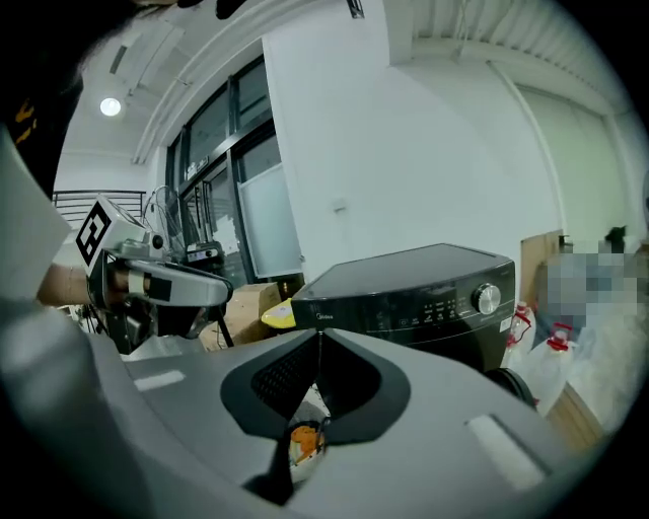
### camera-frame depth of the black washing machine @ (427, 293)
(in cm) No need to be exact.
The depth is 28 cm.

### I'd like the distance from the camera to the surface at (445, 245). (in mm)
The surface at (445, 245) sits about 581 mm away.

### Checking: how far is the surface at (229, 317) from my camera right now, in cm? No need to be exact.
130 cm.

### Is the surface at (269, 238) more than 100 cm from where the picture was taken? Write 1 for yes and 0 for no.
1

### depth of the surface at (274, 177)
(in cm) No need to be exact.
Looks like 161 cm.

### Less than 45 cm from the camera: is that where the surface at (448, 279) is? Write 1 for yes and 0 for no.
1

